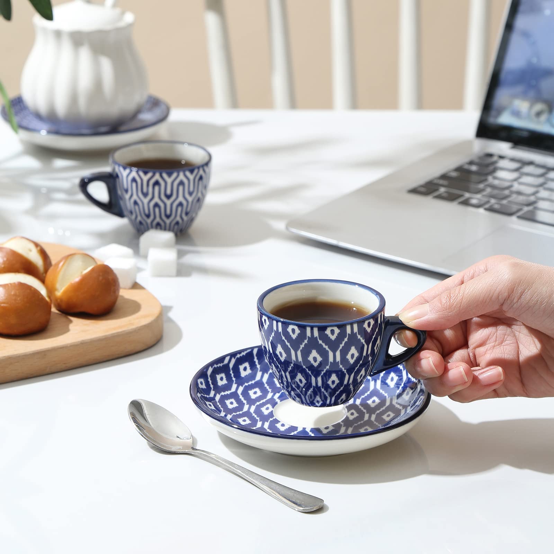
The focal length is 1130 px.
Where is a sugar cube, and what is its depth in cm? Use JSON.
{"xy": [113, 251], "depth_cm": 75.9}
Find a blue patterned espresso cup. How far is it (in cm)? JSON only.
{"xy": [327, 344], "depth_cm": 53.1}
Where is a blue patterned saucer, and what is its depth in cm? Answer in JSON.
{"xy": [263, 398], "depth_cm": 58.3}
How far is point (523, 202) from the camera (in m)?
0.816
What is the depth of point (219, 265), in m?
0.777
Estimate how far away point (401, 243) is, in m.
0.760
